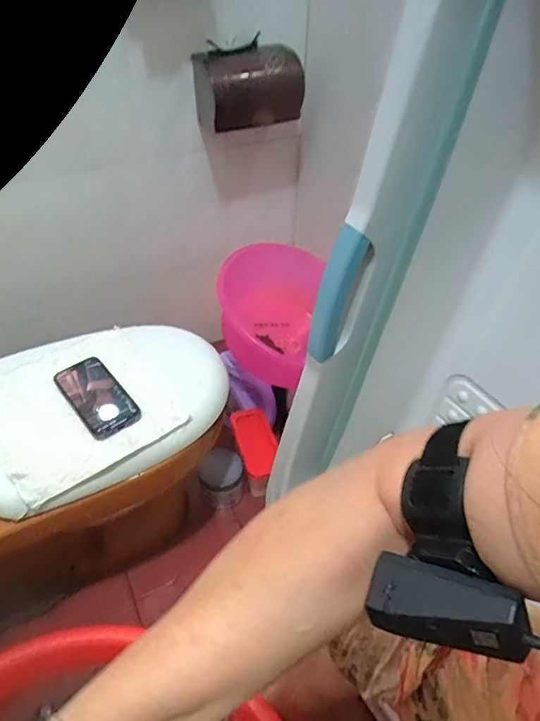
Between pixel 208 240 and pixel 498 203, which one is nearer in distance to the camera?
pixel 498 203

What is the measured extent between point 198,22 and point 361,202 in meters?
0.639

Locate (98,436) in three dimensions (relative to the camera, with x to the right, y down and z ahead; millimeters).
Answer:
(-255, 113, 746)

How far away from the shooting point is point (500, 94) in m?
0.602

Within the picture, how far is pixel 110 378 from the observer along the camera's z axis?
81.3cm

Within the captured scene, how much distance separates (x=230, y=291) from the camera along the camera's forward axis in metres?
1.151

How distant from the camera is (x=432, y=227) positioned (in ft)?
2.754

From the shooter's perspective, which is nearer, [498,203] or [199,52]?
[498,203]

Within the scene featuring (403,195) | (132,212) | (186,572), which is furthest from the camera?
(132,212)

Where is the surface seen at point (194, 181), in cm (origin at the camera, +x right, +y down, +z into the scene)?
(-18.1, -43.1, 120.9)

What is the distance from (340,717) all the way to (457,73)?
3.006 feet

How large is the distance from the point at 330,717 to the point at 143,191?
3.768ft

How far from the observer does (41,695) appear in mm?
703

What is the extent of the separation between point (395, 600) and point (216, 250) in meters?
1.201

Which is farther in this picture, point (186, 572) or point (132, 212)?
point (132, 212)

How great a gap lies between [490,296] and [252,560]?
2.610 feet

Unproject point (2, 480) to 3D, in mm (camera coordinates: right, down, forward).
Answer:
(-373, 168, 700)

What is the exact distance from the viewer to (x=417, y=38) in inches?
20.76

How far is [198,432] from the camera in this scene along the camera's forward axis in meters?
0.805

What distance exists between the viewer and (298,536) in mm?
275

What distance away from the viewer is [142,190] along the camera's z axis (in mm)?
1228

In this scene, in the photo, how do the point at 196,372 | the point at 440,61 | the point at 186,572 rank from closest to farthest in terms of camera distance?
the point at 440,61
the point at 196,372
the point at 186,572

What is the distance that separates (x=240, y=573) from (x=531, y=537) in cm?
15.0
